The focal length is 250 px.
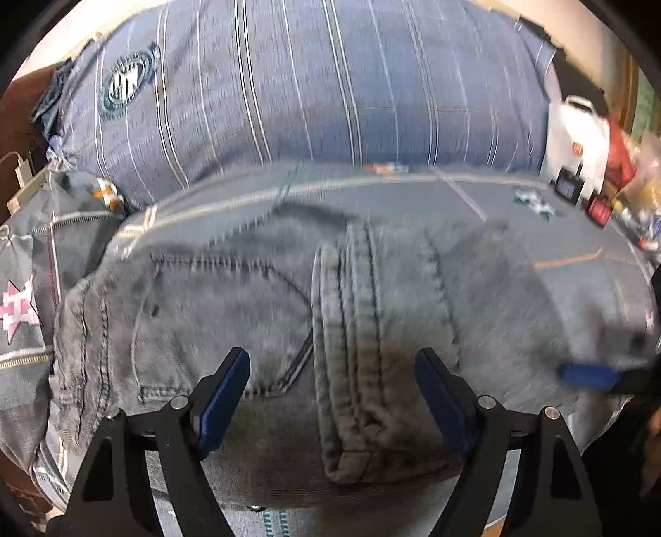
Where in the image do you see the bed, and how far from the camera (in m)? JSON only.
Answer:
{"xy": [475, 194], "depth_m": 0.298}

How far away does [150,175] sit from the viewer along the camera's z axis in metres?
0.35

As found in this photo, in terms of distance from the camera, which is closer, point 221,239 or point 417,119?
point 221,239

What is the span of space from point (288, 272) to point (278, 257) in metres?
0.02

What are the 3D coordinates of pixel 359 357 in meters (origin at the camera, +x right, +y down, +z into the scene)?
(0.018, 0.044, 0.145)

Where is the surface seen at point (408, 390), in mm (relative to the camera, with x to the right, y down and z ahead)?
(46, 63, 132)

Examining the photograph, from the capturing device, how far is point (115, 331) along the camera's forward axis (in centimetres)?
13.3

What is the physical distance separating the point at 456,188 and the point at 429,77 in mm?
249

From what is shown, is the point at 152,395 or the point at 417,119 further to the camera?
the point at 417,119

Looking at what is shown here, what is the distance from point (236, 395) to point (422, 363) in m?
0.08

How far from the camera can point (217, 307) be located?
0.523 ft

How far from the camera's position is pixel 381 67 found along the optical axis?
12.50 inches

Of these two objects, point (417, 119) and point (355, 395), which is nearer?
point (355, 395)

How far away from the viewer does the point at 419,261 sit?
0.587 feet

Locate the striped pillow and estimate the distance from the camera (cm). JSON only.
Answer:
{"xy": [310, 83], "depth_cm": 32.3}

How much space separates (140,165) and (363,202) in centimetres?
40.6

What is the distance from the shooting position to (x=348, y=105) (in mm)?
351

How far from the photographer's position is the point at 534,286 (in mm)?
172

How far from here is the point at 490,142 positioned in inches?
15.68
